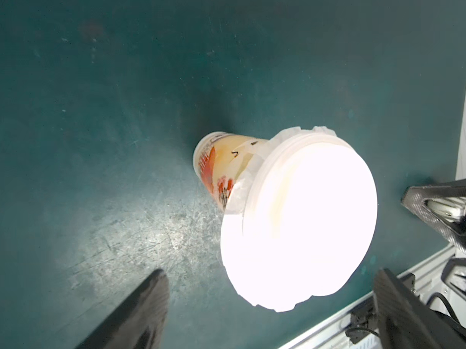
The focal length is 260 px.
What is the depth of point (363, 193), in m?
0.156
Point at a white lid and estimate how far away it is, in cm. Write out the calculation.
Position in the image: (295, 241)
Edges: (241, 295), (354, 150)
Span in pixels = √((354 - 241)² + (295 - 150)²) = 184 px
True span ≈ 9.6 cm
Depth = focal length · true span / span in pixels = 260 · 9.6 / 184 = 13.6 cm
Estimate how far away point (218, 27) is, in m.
0.276
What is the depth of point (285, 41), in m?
0.321
